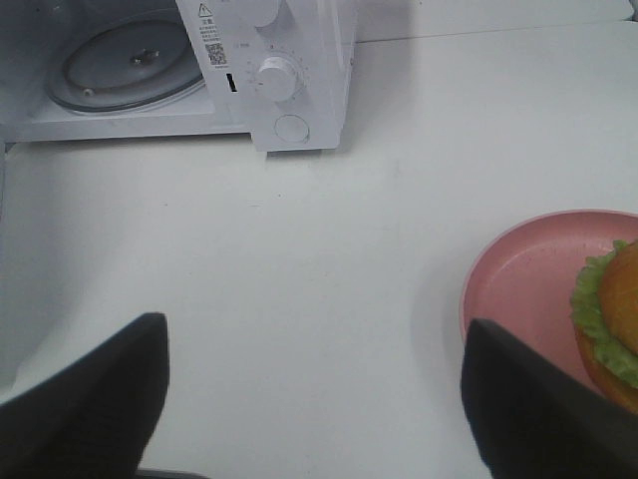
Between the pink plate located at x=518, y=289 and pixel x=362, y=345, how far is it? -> 12.6 centimeters
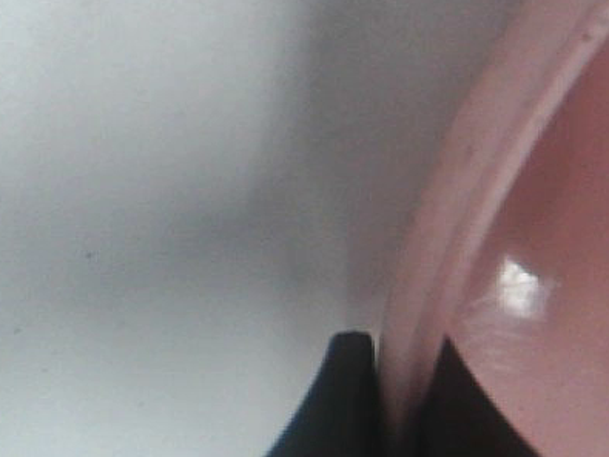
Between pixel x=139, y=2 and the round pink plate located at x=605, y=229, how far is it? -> 8.0 centimeters
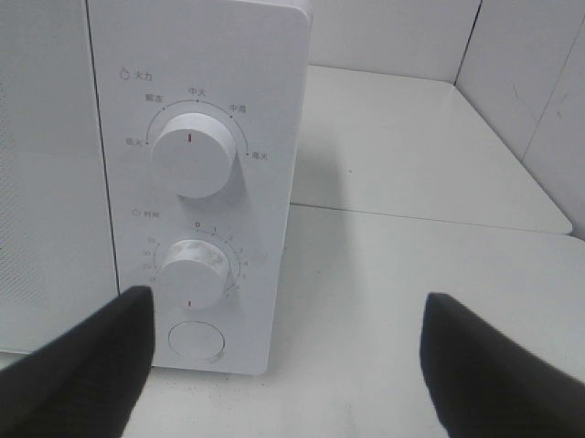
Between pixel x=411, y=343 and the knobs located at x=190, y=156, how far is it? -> 26.0 centimeters
